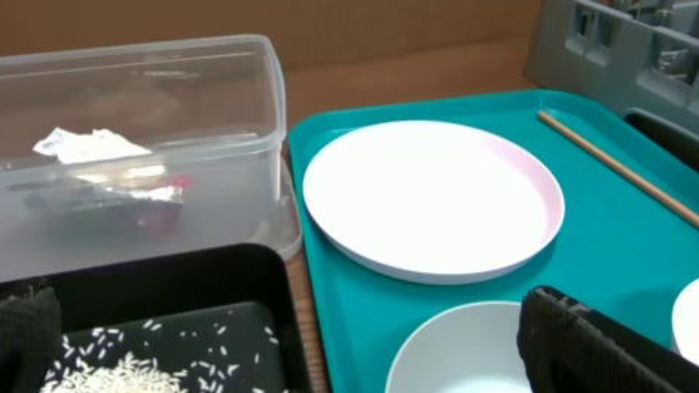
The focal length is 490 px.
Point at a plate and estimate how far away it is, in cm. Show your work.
Pixel: (433, 200)
Edge pixels: (305, 202), (562, 202)
Span in pixels = 562 - 305 = 257 px
Physical span ~ 18.1 cm
Distance = focal length * physical span / span in pixels = 490 * 18.1 / 257 = 34.5 cm
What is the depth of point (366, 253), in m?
0.307
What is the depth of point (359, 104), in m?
0.533
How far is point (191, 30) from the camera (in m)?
0.583
